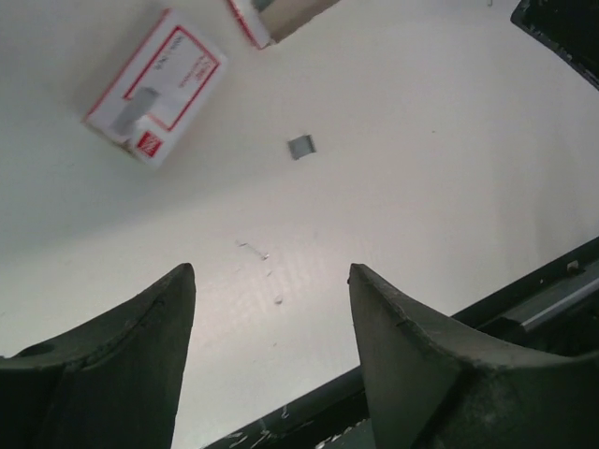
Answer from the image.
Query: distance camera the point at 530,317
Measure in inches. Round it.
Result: approx. 14 inches
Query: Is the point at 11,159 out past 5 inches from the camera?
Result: yes
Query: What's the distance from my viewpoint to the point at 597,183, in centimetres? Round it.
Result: approx. 37 centimetres
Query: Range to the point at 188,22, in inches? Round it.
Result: approx. 7 inches
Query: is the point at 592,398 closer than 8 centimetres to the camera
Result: yes
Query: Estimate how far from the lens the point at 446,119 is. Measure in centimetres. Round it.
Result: approx. 28 centimetres
